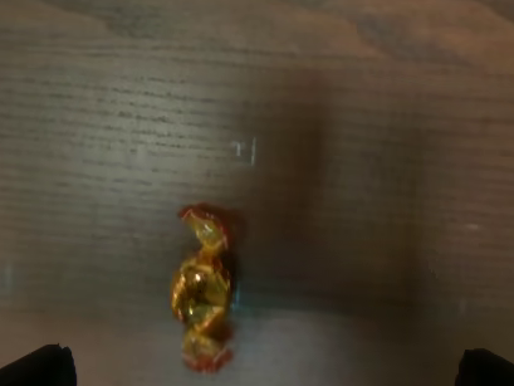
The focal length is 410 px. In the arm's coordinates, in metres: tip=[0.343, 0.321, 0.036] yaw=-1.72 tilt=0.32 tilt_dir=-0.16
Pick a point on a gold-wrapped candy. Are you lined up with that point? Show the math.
Gold-wrapped candy: at (201, 292)
Going straight down, the gripper lands at: (272, 287)
Error right in the image ≈ -0.023 m
Error up in the image ≈ 0.003 m
Image right, in the arm's axes = (cos(yaw), sin(yaw)) = (cos(-1.72), sin(-1.72)) = (-0.149, -0.989)
Image up, in the arm's axes = (-sin(yaw), cos(yaw)) = (0.989, -0.149)
Move = error right · image right + error up · image up = -0.023 · (-0.149, -0.989) + 0.003 · (0.989, -0.149) = (0.006, 0.022) m
New position = tip + move = (0.343, 0.321) + (0.006, 0.022) = (0.349, 0.343) m
Distance to move = √(0.006² + 0.022²) = 0.023 m
Lined up (within 0.02 m)? 0.023 ≥ 0.02, so no
